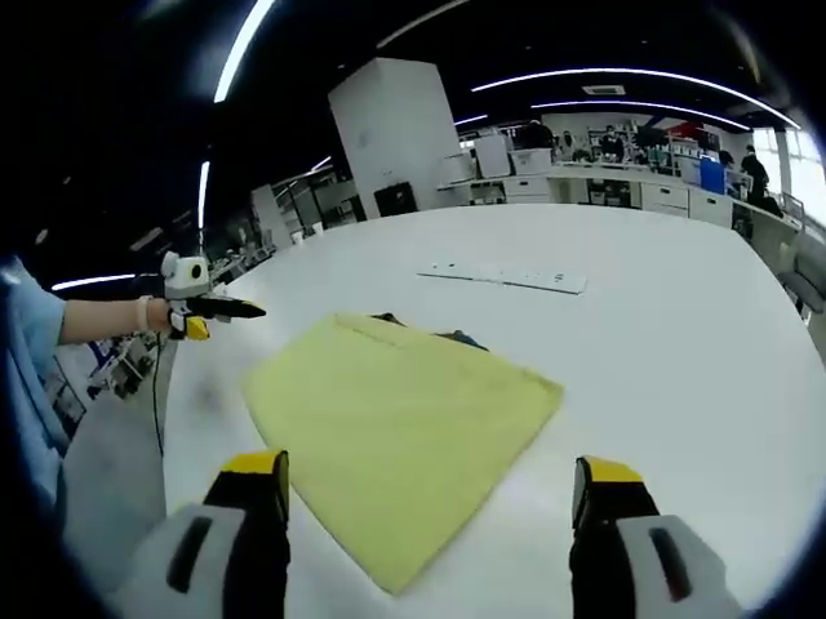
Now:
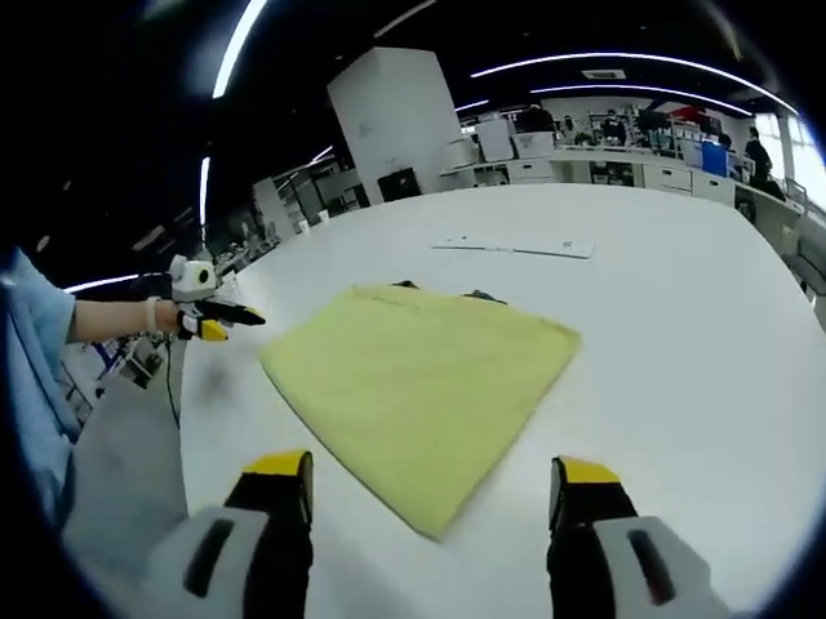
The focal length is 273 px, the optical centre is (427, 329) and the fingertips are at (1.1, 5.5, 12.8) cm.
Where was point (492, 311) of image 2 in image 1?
[473, 357]
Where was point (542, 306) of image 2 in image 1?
[527, 349]
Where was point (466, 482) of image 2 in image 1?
[435, 539]
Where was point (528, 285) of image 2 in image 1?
[515, 323]
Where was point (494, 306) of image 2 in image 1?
[475, 351]
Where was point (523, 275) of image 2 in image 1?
[511, 311]
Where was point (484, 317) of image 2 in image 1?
[464, 363]
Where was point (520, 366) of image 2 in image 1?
[496, 423]
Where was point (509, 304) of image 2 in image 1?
[490, 351]
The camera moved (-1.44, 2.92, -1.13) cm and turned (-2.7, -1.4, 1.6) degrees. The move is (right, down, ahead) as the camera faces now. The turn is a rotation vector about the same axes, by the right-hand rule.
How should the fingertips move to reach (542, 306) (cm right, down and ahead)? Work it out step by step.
Match in image 1: (527, 349)
Lens distortion: too large to triangulate
Estimated depth ≈ 26.2 cm
Right of the camera ≈ 11.9 cm
Down from the camera ≈ -2.4 cm
Offset = (right, down, depth) - fingertips = (11.9, -2.4, 26.2) - (1.1, 5.5, 12.8) = (10.8, -7.9, 13.4) cm
Between the fingers? no
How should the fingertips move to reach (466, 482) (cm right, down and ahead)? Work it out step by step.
Match in image 1: (435, 539)
Lens distortion: too large to triangulate
Estimated depth ≈ 14.3 cm
Right of the camera ≈ 2.3 cm
Down from the camera ≈ 9.2 cm
Offset = (right, down, depth) - fingertips = (2.3, 9.2, 14.3) - (1.1, 5.5, 12.8) = (1.2, 3.7, 1.5) cm
Between the fingers? no
